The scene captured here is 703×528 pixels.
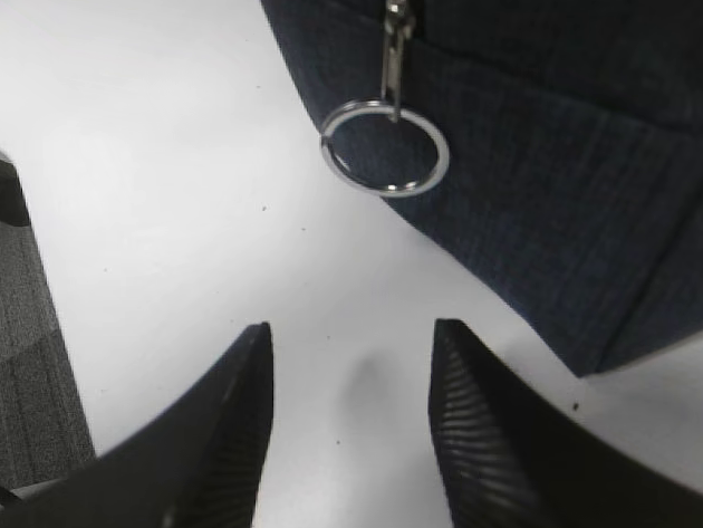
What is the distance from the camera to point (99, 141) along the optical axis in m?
0.258

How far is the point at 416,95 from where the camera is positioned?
4.75 inches

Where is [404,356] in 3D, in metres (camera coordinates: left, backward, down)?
(-0.017, -0.172, 0.029)

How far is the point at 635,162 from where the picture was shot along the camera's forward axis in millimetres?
100

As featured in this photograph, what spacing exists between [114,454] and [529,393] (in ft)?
0.201

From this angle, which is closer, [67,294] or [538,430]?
[538,430]

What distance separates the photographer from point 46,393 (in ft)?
3.664

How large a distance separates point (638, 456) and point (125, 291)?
0.179 metres

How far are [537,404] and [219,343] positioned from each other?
130 mm

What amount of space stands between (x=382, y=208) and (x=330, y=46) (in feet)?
0.254

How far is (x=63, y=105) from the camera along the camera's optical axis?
0.277m

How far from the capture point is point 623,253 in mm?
118

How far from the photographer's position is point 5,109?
28.8 centimetres

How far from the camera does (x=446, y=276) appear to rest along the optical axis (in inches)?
7.14

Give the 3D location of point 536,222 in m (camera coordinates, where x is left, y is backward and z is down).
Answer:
(-0.043, -0.128, -0.010)

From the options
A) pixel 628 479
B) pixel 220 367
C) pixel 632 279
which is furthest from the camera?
pixel 632 279

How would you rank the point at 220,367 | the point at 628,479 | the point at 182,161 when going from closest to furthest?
1. the point at 628,479
2. the point at 220,367
3. the point at 182,161

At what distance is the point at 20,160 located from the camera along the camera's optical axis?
0.264 m

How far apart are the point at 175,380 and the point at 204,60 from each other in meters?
0.161

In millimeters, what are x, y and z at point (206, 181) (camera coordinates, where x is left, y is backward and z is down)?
(61, -229, -35)

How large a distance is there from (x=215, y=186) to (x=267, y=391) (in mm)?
134

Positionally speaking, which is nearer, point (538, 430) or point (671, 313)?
point (538, 430)

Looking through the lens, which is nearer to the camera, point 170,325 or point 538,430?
point 538,430
